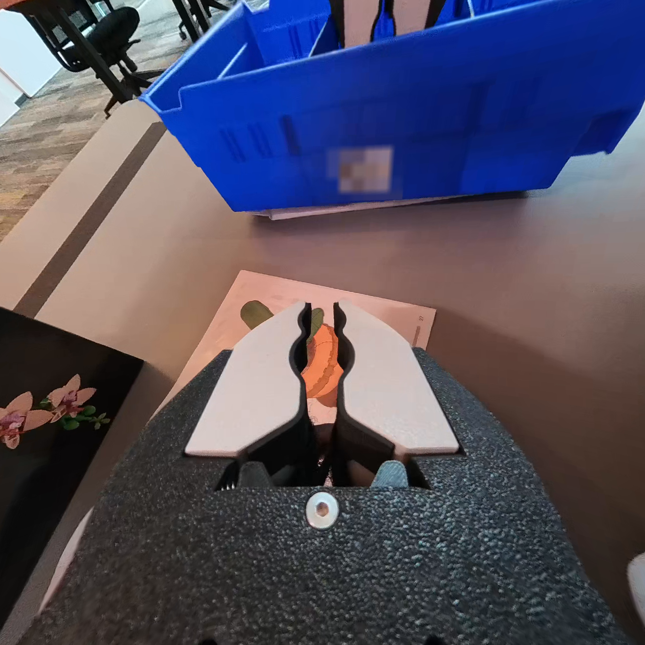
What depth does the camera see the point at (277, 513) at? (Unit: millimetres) ~49 mm
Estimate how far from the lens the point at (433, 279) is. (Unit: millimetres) ~204 mm
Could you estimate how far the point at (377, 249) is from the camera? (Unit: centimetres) ~22.9 cm
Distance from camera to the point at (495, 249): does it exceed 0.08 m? Yes
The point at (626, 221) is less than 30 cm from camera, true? Yes
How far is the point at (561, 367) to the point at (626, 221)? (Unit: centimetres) ~12.1 cm
